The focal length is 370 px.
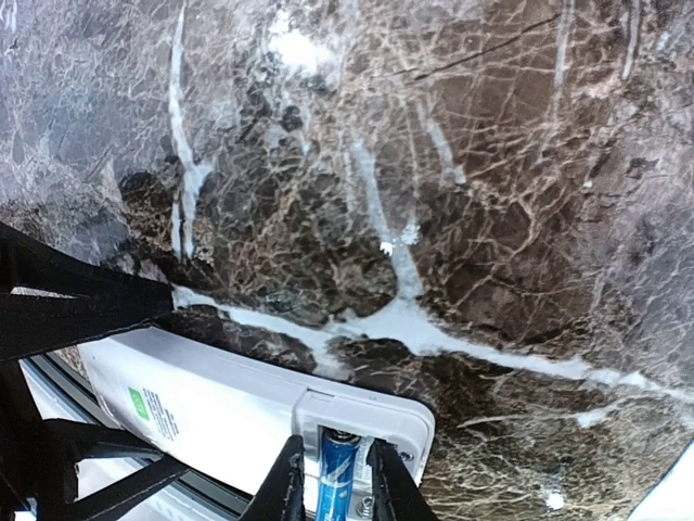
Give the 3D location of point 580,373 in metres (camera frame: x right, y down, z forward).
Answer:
(0.059, 0.027, 0.074)

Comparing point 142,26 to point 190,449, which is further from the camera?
point 190,449

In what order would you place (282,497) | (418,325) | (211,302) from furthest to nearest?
(211,302) → (418,325) → (282,497)

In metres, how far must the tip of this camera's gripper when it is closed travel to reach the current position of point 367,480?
0.019

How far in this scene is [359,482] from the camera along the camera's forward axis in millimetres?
101

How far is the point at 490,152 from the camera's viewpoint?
2.60 inches

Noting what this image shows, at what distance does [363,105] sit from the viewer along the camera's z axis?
0.072m

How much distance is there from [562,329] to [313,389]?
6.6 cm

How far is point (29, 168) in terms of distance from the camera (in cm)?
12.8

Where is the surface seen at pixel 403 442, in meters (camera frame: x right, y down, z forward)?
(0.017, 0.046, 0.085)

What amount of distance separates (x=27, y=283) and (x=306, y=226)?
0.334 feet

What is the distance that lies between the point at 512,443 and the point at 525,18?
0.104m

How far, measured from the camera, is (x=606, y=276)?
6.5 centimetres

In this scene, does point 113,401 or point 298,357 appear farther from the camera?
point 113,401

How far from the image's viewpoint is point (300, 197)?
84 mm

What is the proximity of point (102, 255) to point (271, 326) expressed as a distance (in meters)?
0.077

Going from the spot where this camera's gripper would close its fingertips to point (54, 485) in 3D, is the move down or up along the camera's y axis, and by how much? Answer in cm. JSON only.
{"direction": "down", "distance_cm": 3.8}

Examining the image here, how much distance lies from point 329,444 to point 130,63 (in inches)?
4.88

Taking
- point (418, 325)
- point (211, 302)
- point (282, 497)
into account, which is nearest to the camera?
point (282, 497)

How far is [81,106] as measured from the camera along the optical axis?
0.101 meters

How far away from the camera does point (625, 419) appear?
7.3 cm

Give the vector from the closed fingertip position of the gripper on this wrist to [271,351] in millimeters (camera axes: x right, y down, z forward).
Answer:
(-20, -26, 12)

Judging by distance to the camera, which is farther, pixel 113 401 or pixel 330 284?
pixel 113 401

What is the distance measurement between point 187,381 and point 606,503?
0.145 meters

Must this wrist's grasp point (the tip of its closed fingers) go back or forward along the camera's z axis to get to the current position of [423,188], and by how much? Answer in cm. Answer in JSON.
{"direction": "back", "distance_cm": 2.0}

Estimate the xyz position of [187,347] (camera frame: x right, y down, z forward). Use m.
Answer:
(-0.048, 0.028, 0.110)

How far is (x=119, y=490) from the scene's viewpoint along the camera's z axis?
10.9 centimetres
